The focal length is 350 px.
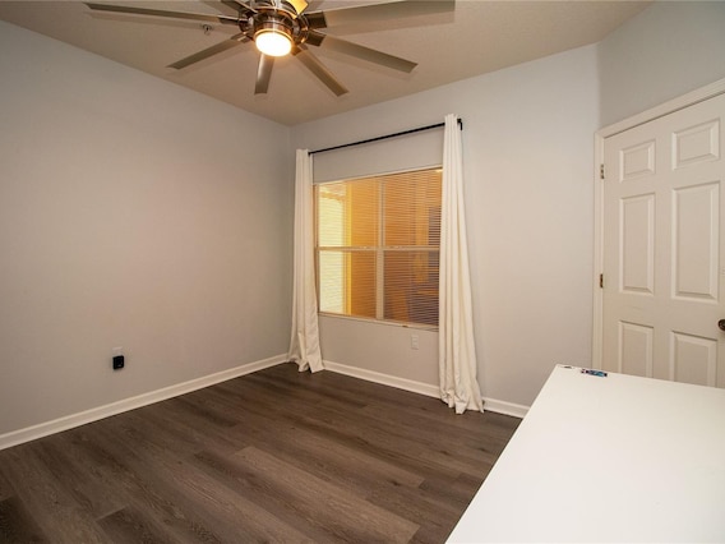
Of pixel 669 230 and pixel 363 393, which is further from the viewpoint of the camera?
pixel 363 393

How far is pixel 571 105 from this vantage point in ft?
8.58

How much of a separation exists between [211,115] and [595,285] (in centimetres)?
367

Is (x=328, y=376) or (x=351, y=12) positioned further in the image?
(x=328, y=376)

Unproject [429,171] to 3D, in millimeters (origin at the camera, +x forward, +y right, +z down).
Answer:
(3265, 621, -931)

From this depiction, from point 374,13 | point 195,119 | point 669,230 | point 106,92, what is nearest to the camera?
point 374,13

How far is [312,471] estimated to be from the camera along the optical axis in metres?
2.10

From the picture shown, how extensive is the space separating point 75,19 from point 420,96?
8.57 ft

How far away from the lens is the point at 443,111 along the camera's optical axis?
3.16 meters

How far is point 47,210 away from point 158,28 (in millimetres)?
1480

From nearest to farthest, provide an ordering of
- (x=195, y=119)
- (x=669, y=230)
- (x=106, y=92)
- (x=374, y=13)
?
(x=374, y=13) → (x=669, y=230) → (x=106, y=92) → (x=195, y=119)

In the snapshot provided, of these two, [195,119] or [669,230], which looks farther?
[195,119]

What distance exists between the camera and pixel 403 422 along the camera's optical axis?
2.75 meters

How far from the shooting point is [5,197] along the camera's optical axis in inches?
90.1

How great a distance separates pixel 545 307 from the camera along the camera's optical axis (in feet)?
9.06

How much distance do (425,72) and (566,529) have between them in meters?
3.09

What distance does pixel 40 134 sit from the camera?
2.42m

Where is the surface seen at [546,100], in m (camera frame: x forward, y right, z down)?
(2.71, 1.41, -1.32)

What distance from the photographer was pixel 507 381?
9.62 feet

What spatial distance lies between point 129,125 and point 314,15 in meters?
2.23

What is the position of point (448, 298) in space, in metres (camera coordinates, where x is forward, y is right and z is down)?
(3.02, 0.74, 0.22)

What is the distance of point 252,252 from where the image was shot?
3.86m

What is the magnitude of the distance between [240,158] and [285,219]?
84 centimetres
